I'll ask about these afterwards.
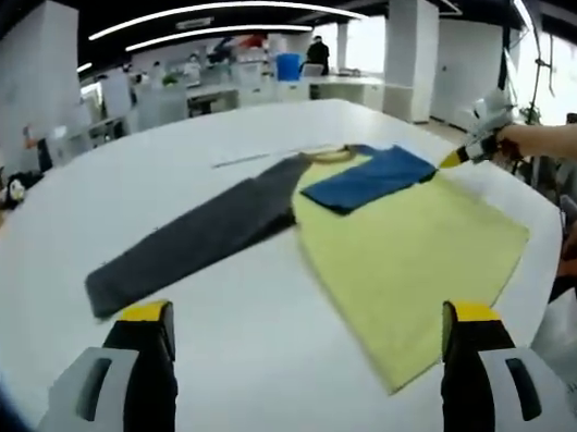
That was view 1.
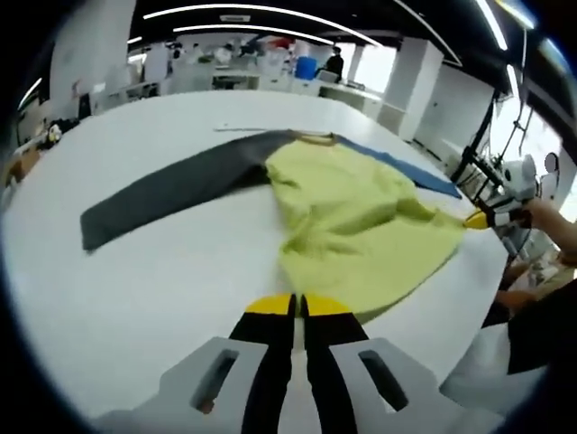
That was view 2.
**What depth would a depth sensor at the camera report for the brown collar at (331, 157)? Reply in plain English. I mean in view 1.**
Around 474 mm.

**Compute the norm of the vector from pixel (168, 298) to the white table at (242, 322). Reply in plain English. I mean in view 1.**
Roughly 90 mm in a straight line.

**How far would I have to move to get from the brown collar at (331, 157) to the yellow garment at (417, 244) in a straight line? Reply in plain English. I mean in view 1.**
Somewhere around 277 mm.

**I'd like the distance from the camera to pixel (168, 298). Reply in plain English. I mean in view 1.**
Looks like 214 mm.

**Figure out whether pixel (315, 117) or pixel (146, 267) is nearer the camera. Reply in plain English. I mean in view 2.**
That's pixel (146, 267).

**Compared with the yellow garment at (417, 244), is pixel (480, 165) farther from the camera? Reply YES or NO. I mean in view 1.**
YES

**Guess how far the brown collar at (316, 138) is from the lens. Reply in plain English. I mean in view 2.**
440 mm or so.

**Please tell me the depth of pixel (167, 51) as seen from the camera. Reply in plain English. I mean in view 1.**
Around 4471 mm.

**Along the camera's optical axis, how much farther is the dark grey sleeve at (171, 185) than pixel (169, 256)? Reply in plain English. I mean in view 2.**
Just about 68 mm.

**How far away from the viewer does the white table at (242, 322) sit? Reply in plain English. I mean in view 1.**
196 mm, roughly.

